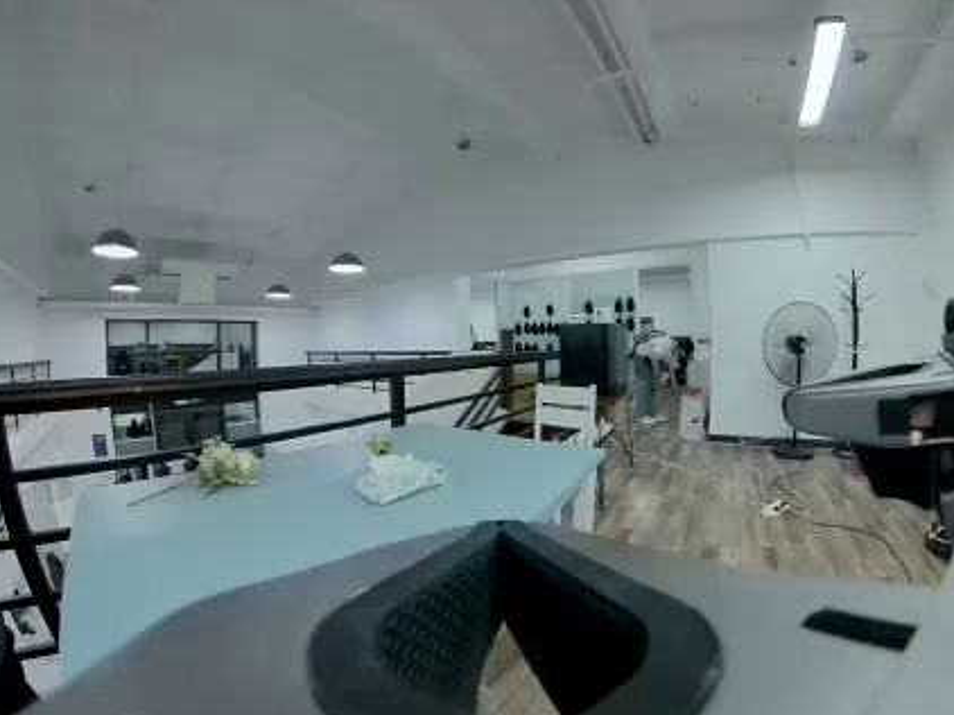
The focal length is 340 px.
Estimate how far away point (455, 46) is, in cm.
221.3
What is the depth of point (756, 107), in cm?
242.8
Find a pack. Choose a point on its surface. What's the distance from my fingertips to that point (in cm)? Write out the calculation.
Where the fingertips would meet: pixel (517, 504), depth ≈ 11.0 cm
Pack: pixel (396, 480), depth ≈ 68.1 cm
Forward = object depth − fingertip depth = 68.1 − 11.0 = 57.1 cm
Right of the fingertips ≈ -21.3 cm
Down from the fingertips ≈ 23.0 cm
Distance = √(forward² + right² + down²) = √(57.1² + (-21.3)² + 23.0²) = 65.1 cm
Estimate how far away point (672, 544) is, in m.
1.573
